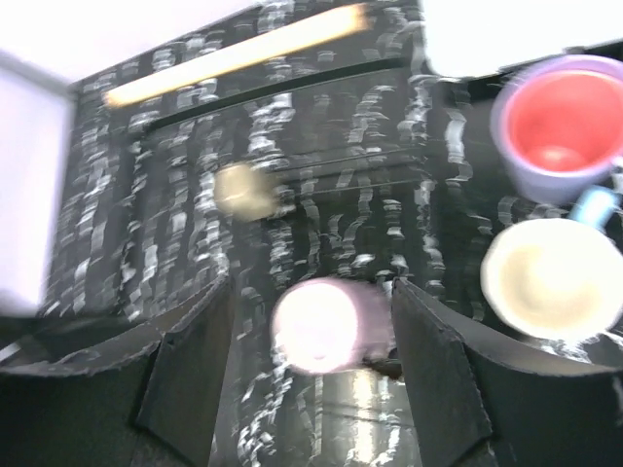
range to the spot at <270, 106> ... 54.8 cm
the spot at <147, 233> depth ... 62.0 cm
the spot at <42, 181> camera distance ... 75.6 cm
camera range to the spot at <68, 306> ... 68.2 cm
